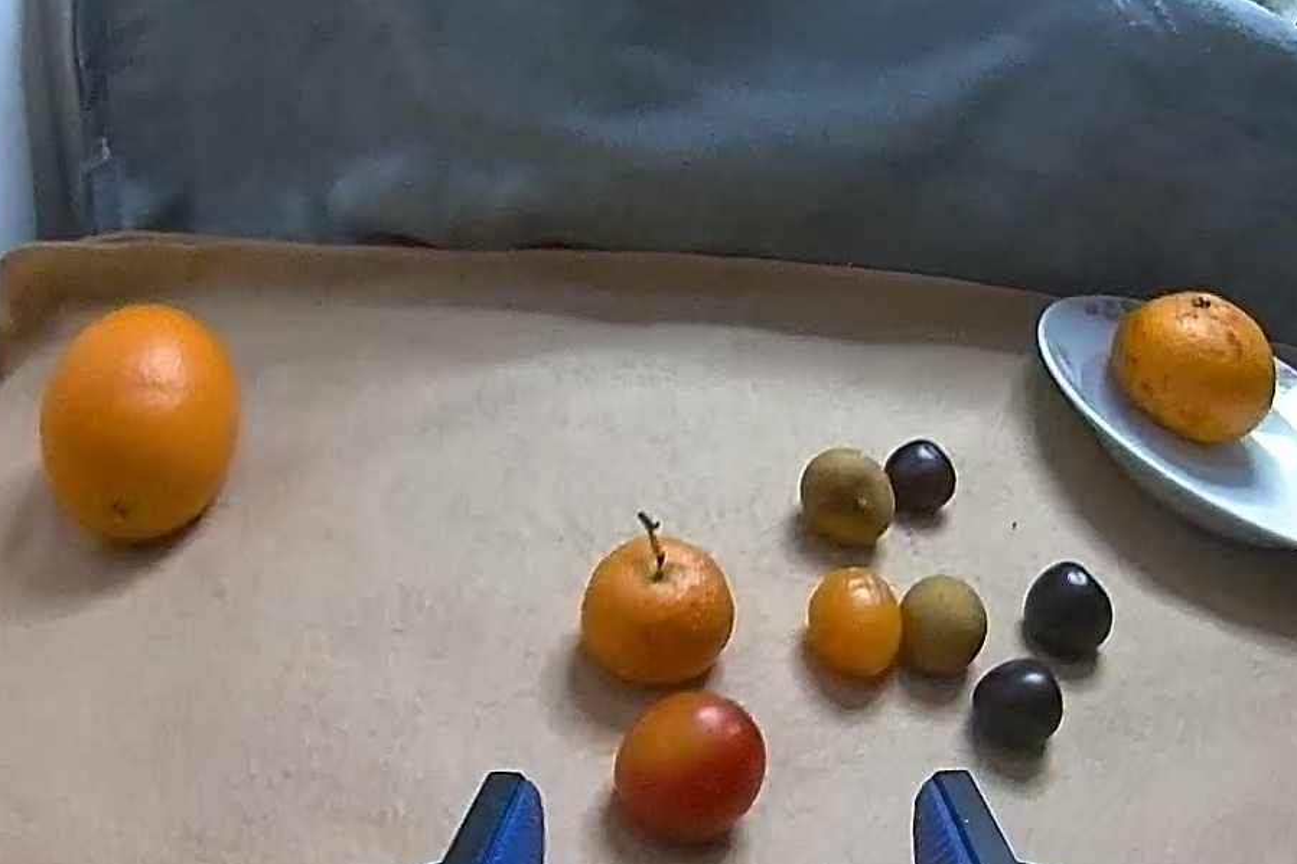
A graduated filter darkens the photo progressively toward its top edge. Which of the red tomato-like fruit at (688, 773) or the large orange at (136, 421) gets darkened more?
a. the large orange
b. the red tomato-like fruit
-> a
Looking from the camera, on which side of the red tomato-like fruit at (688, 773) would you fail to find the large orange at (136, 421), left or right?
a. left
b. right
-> b
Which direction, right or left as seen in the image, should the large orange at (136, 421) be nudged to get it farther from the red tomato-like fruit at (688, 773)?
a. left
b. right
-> a
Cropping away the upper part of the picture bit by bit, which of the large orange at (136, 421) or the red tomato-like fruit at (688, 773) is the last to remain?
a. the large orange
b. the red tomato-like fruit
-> b
